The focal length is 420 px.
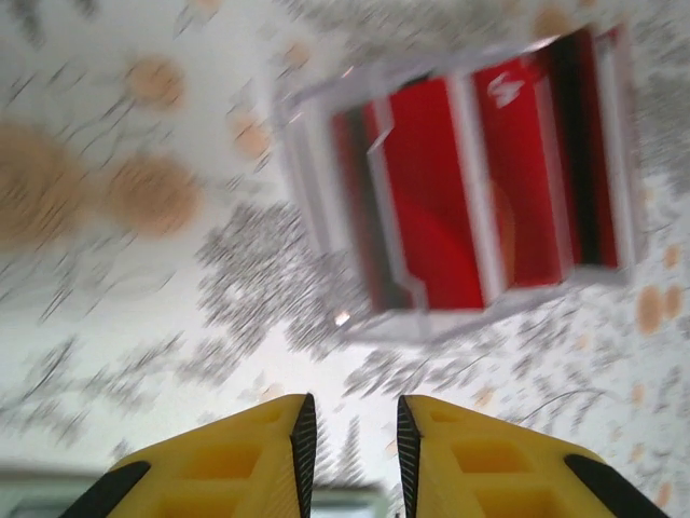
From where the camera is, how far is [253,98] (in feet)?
0.54

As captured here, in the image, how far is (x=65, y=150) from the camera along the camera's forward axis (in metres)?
0.13

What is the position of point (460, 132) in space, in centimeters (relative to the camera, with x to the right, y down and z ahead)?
(3.9, -4.4, 14.5)

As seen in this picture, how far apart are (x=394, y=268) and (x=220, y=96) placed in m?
0.10

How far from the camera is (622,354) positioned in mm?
314

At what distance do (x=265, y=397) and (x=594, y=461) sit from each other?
0.13 metres

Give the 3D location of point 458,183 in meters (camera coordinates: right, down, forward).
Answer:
(0.039, -0.027, 0.149)

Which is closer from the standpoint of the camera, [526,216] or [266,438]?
[266,438]

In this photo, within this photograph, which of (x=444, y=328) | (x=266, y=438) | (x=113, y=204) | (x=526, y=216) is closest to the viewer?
(x=266, y=438)

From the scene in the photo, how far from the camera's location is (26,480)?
13.2cm

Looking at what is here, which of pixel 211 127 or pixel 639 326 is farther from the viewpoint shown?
pixel 639 326

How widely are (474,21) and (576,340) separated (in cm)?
21.1

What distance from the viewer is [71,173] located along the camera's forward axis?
0.14m

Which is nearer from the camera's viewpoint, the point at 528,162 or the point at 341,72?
the point at 528,162

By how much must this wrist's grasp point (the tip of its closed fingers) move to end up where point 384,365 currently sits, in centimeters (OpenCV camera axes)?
(1.5, 1.6, 10.8)

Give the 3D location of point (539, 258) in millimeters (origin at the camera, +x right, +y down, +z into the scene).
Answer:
(77, -1, 169)

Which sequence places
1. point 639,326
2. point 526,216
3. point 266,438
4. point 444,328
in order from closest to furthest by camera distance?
1. point 266,438
2. point 526,216
3. point 444,328
4. point 639,326

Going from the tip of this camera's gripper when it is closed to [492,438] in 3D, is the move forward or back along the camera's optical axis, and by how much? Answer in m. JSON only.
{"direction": "back", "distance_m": 0.025}

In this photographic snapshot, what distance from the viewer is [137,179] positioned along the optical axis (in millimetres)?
145

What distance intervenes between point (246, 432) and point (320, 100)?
14.4 centimetres

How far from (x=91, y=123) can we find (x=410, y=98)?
0.11 meters

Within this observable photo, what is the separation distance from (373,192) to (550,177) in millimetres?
68

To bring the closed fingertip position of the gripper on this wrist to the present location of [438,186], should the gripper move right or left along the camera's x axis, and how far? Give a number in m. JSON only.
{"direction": "right", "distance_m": 0.031}

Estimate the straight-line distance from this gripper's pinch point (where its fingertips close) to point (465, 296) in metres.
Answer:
0.08

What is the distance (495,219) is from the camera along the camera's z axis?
0.16 metres

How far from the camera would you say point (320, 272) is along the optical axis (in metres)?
0.18

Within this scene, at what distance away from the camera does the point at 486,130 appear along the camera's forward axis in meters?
0.16
